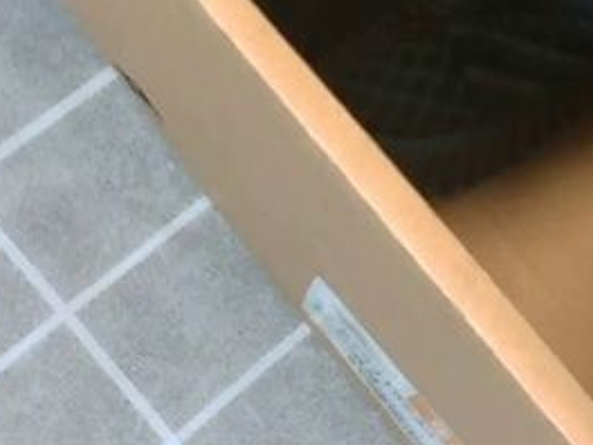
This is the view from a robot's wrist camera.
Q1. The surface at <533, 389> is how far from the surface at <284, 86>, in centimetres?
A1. Around 6.0 centimetres.

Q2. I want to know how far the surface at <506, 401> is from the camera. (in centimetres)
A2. Around 21.5 centimetres.

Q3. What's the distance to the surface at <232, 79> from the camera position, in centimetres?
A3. Around 22.9 centimetres.

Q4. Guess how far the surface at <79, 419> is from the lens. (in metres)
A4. Around 0.322 metres.

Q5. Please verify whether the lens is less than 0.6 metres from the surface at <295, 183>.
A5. Yes.

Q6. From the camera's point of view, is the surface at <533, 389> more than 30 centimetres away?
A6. No.

